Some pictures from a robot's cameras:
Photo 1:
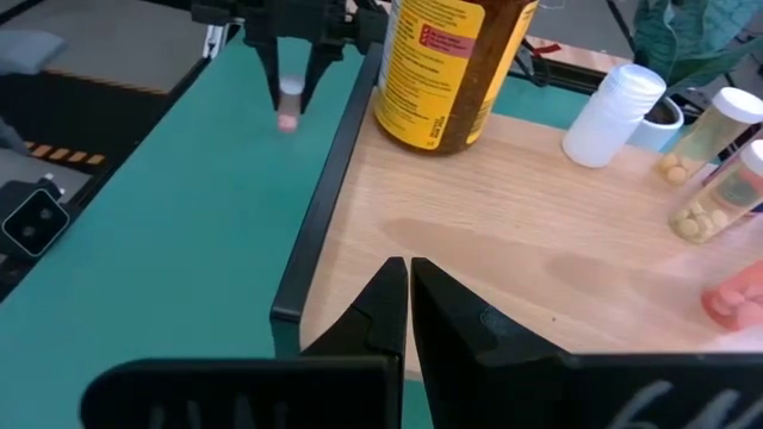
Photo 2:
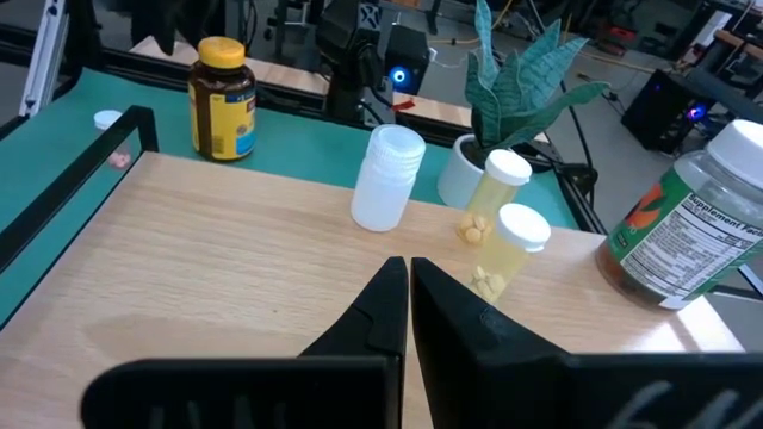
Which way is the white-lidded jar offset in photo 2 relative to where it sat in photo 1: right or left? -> Left.
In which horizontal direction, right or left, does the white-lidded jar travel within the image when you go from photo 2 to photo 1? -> Right.
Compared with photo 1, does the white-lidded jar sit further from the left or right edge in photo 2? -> Right.
